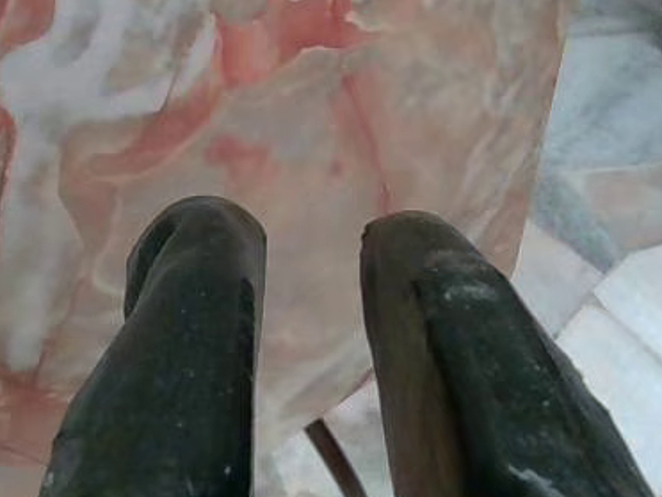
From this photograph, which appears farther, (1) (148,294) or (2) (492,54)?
(2) (492,54)

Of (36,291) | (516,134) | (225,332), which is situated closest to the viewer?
(225,332)

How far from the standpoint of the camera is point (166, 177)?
330 mm

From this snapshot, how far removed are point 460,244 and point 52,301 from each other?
296 mm

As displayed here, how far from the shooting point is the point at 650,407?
88.6 cm

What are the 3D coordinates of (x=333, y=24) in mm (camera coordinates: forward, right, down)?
(331, 0, -104)

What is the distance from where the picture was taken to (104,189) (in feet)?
1.022

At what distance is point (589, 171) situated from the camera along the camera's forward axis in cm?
106.6

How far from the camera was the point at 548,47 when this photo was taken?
45.9 centimetres

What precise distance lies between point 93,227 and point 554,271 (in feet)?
2.523

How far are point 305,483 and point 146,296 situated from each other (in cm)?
81.6

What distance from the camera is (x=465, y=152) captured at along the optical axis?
48.1 centimetres

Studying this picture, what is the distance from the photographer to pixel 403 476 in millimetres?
79

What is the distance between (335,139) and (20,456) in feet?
0.834

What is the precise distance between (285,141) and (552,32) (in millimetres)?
197

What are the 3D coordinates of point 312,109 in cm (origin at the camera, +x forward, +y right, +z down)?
(36.0, -1.0, -7.0)

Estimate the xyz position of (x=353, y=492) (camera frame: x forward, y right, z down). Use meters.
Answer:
(0.732, 0.019, 0.236)

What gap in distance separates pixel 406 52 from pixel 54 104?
0.188 meters

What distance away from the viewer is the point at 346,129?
1.275ft

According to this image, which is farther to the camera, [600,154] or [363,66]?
[600,154]

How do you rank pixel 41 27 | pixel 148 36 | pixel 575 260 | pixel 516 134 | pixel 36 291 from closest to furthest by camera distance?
pixel 41 27 → pixel 148 36 → pixel 36 291 → pixel 516 134 → pixel 575 260

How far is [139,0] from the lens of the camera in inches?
10.27

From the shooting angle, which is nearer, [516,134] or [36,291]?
[36,291]
